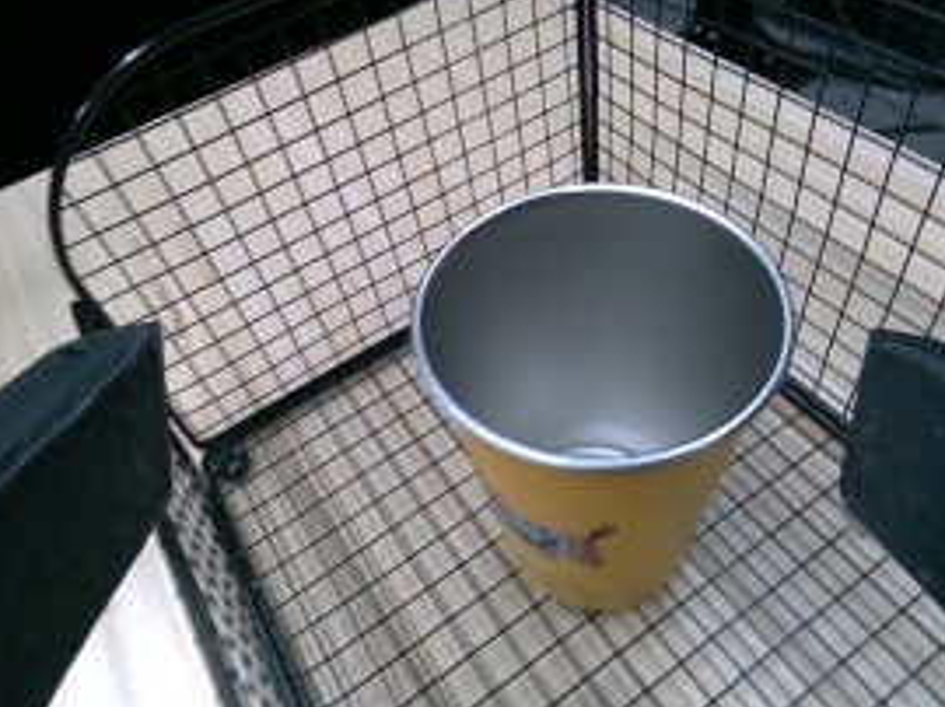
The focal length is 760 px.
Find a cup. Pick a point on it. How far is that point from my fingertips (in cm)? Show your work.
Where the fingertips would meet: at (489, 355), depth ≈ 11.2 cm
Cup: at (603, 323), depth ≈ 23.9 cm
Ahead = object depth - fingertip depth = 23.9 - 11.2 = 12.7 cm
Right of the fingertips ≈ 4.6 cm
Down from the fingertips ≈ -0.1 cm
Distance = √(ahead² + right² + down²) = √(12.7² + 4.6² + (-0.1)²) = 13.5 cm
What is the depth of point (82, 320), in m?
0.240
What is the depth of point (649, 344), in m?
0.237
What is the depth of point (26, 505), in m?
0.063
